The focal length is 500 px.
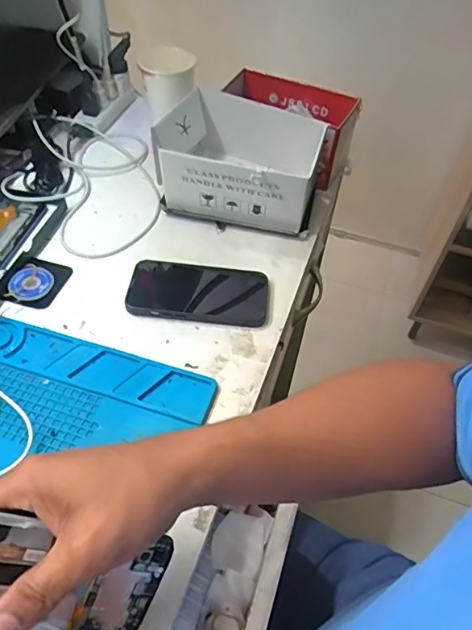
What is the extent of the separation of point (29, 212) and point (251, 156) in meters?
0.301

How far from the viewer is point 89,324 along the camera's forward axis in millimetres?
528

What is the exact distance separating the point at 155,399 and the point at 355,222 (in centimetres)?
143.0

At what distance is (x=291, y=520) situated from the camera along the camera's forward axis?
1.376 ft

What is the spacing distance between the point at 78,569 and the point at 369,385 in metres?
0.222

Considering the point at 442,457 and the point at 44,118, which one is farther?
the point at 44,118

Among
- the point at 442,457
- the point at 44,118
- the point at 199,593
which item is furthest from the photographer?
the point at 44,118

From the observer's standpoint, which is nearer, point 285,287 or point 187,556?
point 187,556

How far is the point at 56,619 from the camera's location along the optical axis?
1.003 ft

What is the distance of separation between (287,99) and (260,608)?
652 millimetres

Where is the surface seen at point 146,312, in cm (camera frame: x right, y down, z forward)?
(-9.5, -0.2, 53.5)

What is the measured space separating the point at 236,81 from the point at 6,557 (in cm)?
70.8

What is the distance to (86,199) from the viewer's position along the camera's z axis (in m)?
0.673

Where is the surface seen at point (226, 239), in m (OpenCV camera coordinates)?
(-0.011, -0.093, 0.623)

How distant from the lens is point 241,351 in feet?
1.679

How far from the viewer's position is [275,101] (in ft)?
2.485

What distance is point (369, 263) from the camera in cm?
173.9

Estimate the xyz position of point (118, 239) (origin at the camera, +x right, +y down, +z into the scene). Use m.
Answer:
(-0.144, -0.092, 0.614)

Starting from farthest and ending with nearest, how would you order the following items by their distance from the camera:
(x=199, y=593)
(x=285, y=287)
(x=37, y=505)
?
(x=285, y=287), (x=199, y=593), (x=37, y=505)

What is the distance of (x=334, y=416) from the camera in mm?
351

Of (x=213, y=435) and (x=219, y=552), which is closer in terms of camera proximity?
(x=213, y=435)

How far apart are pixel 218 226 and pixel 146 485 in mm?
414

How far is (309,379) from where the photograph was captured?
58.46 inches
